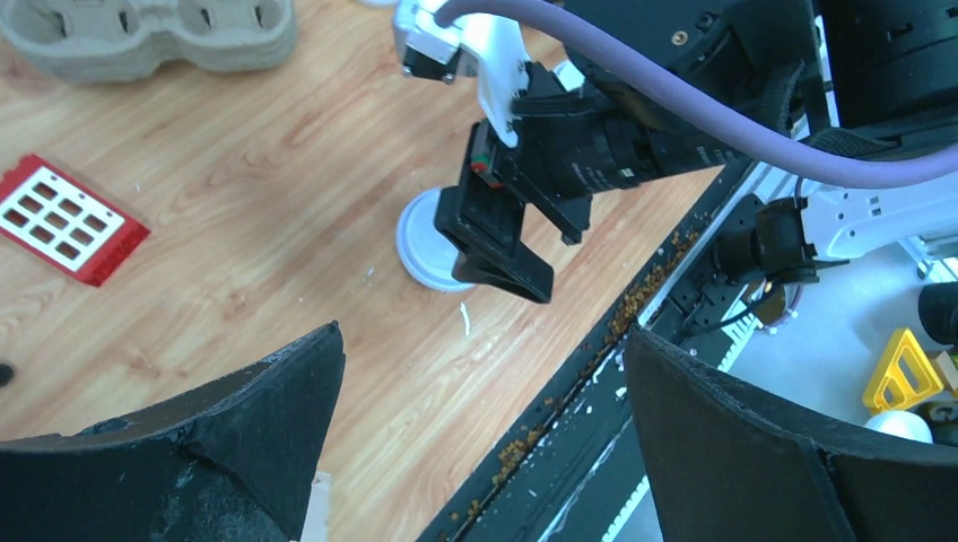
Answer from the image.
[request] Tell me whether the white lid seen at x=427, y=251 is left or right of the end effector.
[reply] left
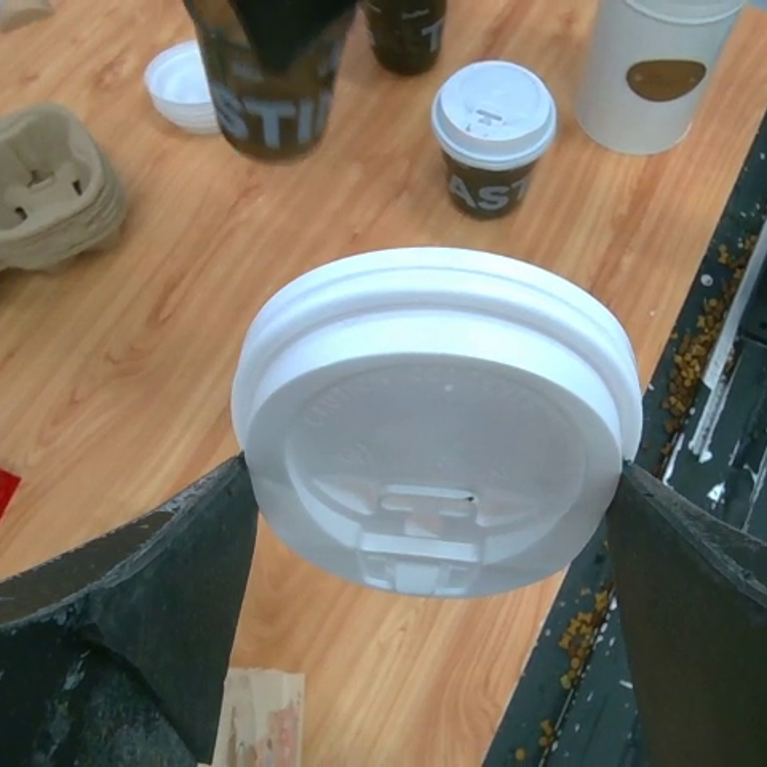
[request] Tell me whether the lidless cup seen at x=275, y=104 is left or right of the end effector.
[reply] left
